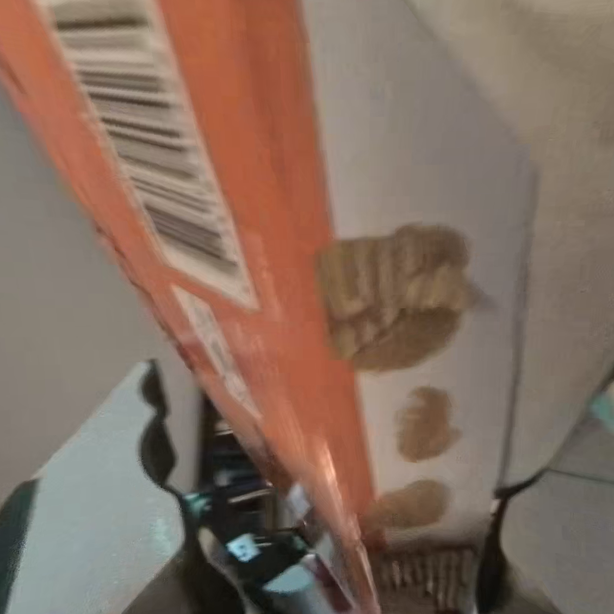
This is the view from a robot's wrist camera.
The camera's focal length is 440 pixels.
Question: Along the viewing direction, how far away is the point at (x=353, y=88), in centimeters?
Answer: Approx. 3.8 cm.

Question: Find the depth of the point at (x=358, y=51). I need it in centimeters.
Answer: Approx. 3.7 cm.

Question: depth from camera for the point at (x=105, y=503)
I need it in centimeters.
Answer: Approx. 7.8 cm.

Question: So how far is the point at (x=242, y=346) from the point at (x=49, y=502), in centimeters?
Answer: Approx. 4.9 cm.

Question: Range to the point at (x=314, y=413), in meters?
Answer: Approx. 0.062 m.

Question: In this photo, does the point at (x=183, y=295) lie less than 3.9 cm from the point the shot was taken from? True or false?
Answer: False.

